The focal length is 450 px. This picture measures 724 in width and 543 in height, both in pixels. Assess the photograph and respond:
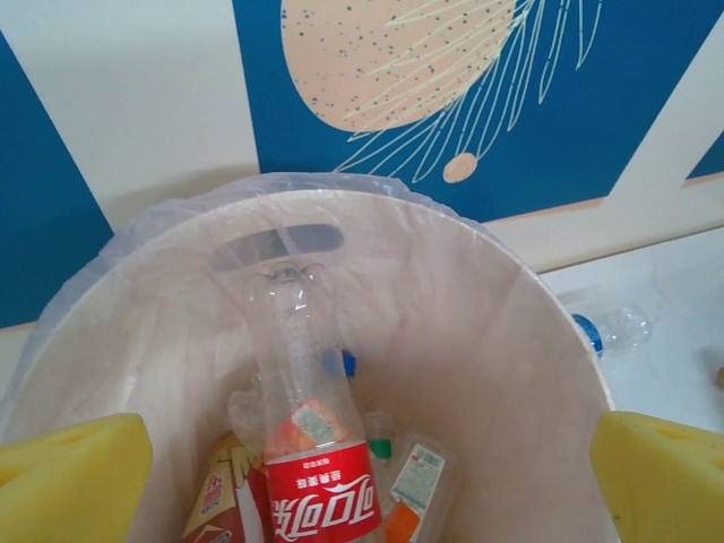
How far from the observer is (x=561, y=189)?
1.674ft

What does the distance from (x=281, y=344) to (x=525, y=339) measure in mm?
151

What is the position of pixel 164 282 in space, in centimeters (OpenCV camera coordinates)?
(-11.0, 0.6, 24.7)

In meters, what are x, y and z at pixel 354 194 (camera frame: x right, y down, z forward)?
(-0.005, -0.047, 0.275)

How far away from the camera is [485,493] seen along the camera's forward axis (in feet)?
1.065

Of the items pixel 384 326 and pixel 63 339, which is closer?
pixel 63 339

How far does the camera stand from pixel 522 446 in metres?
0.285

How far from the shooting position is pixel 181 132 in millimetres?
315

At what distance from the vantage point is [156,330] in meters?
0.256

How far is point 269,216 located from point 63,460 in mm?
212

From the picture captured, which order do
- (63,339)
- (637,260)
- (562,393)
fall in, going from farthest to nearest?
(637,260) > (562,393) > (63,339)

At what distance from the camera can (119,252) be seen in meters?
0.237

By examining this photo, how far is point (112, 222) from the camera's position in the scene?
35.2cm

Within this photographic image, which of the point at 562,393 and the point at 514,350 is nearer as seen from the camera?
the point at 562,393

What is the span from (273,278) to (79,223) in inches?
7.01

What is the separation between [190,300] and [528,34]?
12.54 inches

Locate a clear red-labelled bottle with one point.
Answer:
(308,453)

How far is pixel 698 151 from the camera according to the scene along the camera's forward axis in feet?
1.771
